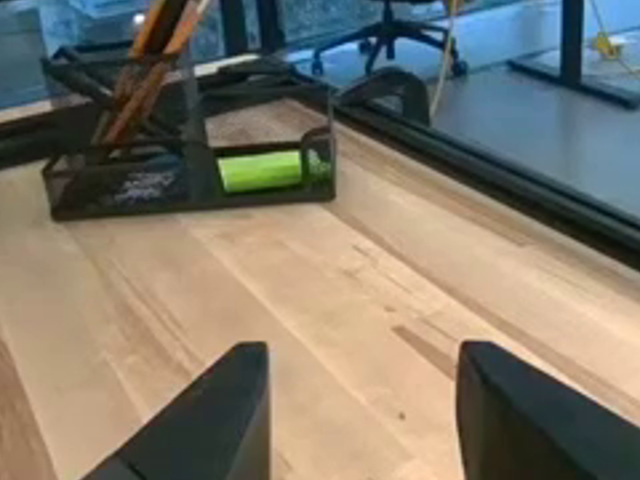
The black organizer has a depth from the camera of 61.7 cm.
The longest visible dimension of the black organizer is 22.6 cm.
